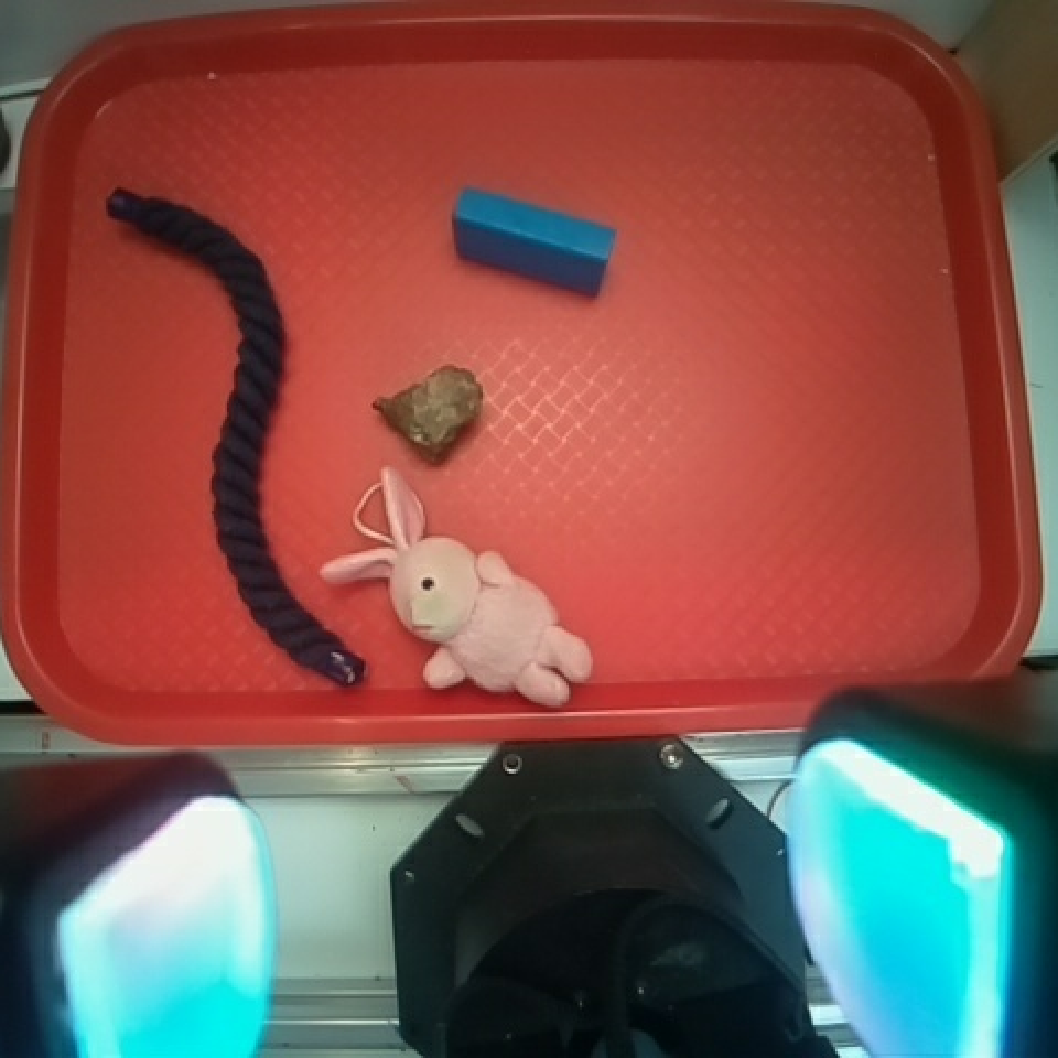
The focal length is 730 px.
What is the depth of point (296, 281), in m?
0.293
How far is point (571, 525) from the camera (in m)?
0.290
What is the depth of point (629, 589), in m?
0.290
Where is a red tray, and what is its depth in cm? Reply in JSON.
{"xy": [838, 331], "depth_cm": 29.9}
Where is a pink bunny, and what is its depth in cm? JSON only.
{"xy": [468, 620], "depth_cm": 26.1}
